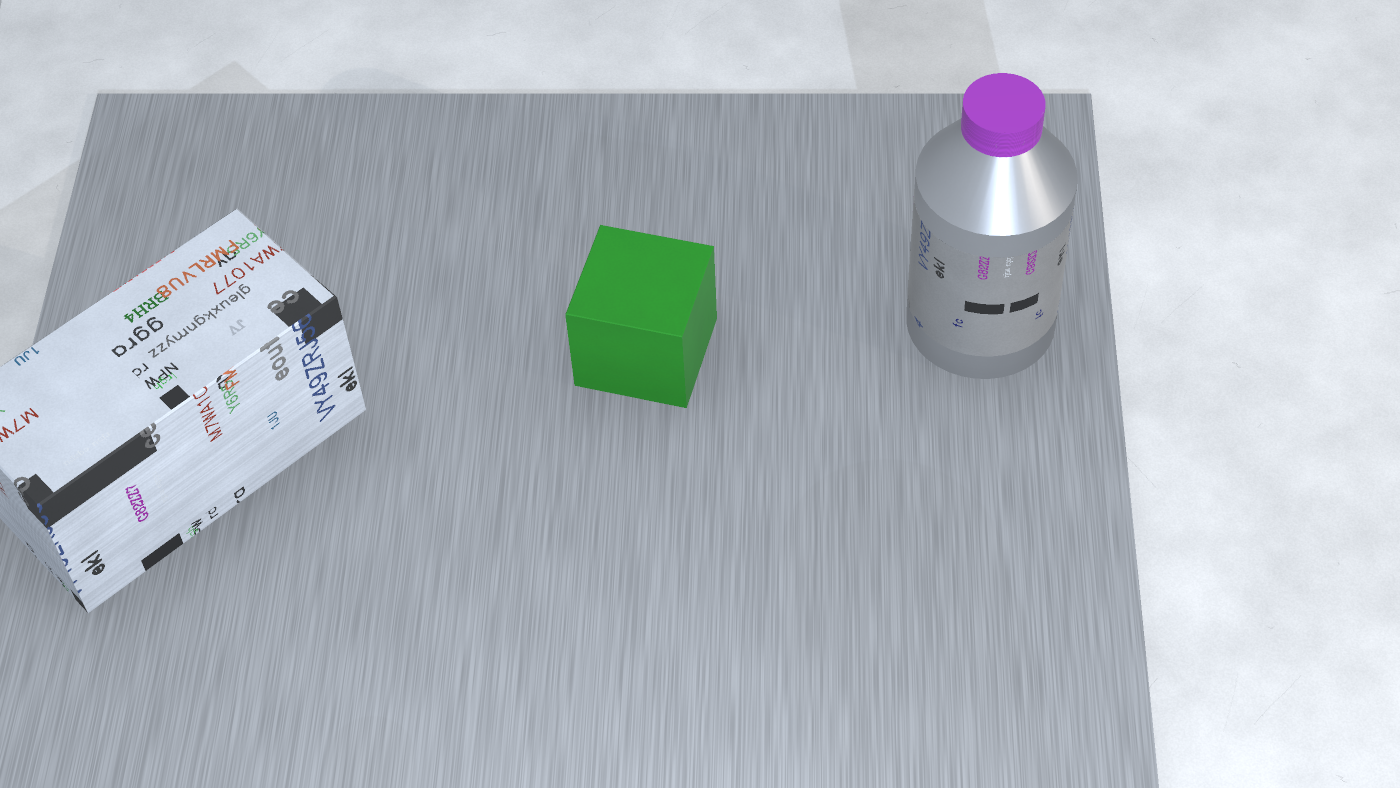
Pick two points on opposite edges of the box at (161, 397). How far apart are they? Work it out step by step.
Physical size ≈ 9.4 cm
Edges: (93, 305), (238, 502)
Apparent size = √((238 - 93)² + (502 - 305)²) = 245 px
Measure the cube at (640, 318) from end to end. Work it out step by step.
Physical size ≈ 6.6 cm
Edges: (625, 395), (657, 235)
Apparent size = √((657 - 625)² + (395 - 235)²) = 163 px
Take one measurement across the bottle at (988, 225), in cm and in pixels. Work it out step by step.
Physical size ≈ 5.9 cm
Edges: (913, 214), (1068, 237)
Apparent size = √((1068 - 913)² + (237 - 214)²) = 157 px
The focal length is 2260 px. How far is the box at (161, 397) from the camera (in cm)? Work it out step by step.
Depth = focal length · physical size / apparent size = 2260 · 9.4 / 245 = 86.7 cm
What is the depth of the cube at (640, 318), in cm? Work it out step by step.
Depth = focal length · physical size / apparent size = 2260 · 6.6 / 163 = 91.5 cm
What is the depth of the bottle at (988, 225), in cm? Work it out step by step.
Depth = focal length · physical size / apparent size = 2260 · 5.9 / 157 = 84.9 cm
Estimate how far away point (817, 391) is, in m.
0.91
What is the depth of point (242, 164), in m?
0.99
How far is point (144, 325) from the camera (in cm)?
84.4
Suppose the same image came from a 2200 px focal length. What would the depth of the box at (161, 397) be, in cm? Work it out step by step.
Depth = focal length · physical size / apparent size = 2200 · 9.4 / 245 = 84.4 cm
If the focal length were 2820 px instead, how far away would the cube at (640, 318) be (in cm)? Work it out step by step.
Depth = focal length · physical size / apparent size = 2820 · 6.6 / 163 = 114.2 cm
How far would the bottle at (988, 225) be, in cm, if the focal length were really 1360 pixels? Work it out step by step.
Depth = focal length · physical size / apparent size = 1360 · 5.9 / 157 = 51.1 cm
